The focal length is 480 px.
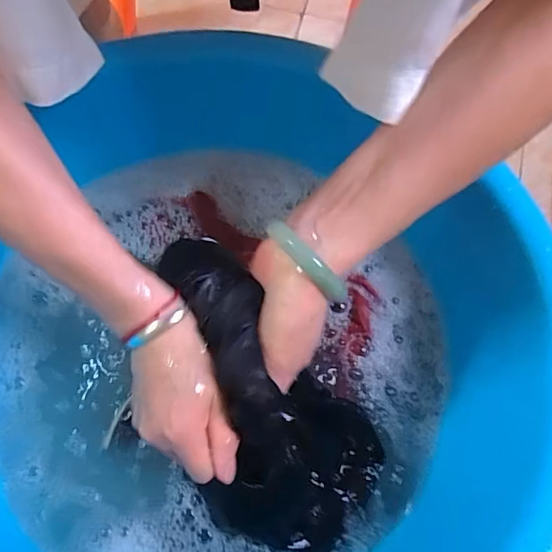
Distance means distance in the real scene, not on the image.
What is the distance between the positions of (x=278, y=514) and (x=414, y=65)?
1.062ft

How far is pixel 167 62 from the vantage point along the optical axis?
0.466 meters

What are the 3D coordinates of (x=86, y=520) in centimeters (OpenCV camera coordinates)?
(-15.2, 19.6, 35.0)

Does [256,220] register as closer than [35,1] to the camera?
No

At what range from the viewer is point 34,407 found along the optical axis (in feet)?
1.259

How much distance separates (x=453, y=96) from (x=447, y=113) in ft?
0.039

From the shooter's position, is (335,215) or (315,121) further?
(315,121)

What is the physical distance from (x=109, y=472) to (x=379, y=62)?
1.144ft

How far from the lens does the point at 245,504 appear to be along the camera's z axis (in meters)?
0.362

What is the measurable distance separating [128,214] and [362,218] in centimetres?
25.1

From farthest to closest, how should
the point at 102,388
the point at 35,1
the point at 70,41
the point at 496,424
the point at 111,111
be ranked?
the point at 111,111 > the point at 102,388 > the point at 496,424 > the point at 70,41 > the point at 35,1

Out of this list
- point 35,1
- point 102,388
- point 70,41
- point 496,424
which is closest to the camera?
point 35,1

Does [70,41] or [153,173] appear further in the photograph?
[153,173]

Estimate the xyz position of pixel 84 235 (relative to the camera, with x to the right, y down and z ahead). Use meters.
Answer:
(-0.121, -0.024, 0.294)

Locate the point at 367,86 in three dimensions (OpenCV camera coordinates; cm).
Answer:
(5.1, -10.6, 29.3)

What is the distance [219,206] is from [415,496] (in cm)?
31.3

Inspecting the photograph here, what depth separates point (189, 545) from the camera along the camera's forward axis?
35.4 cm

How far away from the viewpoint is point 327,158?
1.608 ft

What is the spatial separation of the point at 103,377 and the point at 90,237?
0.155 metres

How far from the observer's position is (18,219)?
0.275 metres

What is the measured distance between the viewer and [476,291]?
0.405 metres

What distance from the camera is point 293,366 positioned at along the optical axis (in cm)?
31.0

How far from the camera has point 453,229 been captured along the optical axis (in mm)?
423
